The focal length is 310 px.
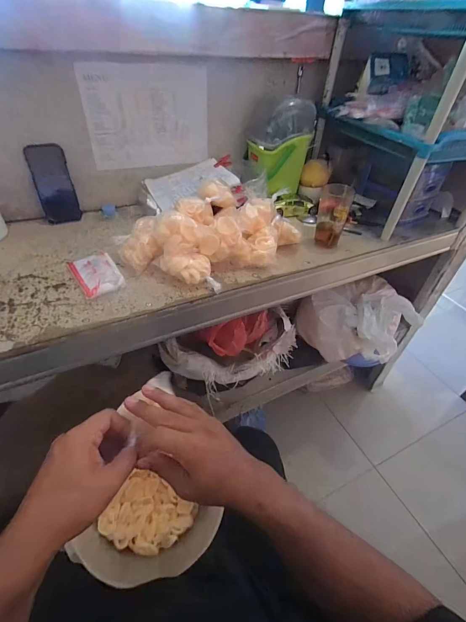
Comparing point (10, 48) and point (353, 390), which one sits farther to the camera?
point (353, 390)

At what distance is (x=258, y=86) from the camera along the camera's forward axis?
79.7 cm

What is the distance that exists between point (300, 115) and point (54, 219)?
25.53 inches

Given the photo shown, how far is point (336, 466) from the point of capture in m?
1.201

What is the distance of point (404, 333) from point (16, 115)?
1.276 meters

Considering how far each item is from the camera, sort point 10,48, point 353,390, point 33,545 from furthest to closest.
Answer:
1. point 353,390
2. point 10,48
3. point 33,545

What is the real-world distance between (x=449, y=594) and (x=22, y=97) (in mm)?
1657

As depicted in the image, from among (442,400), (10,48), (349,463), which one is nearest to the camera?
(10,48)

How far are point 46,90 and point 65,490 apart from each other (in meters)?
0.730

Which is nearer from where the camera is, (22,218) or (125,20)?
(125,20)

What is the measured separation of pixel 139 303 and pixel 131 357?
0.414 metres

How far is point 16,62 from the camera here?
1.871ft

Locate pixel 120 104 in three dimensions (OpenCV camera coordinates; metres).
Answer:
(-0.253, -0.466, 0.693)

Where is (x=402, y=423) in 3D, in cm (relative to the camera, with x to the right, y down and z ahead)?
(71.8, 47.6, 130.1)

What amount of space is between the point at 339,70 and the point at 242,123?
0.269 meters

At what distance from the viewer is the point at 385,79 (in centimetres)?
72.4

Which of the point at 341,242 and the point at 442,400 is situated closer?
the point at 341,242

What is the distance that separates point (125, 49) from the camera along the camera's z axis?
2.087 feet

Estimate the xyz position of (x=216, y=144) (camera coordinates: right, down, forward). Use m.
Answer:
(-0.045, -0.452, 0.832)

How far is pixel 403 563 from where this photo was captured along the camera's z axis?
0.990m

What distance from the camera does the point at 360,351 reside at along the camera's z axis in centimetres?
89.9

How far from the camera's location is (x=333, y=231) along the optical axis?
0.692 metres

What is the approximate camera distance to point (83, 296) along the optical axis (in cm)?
54.2
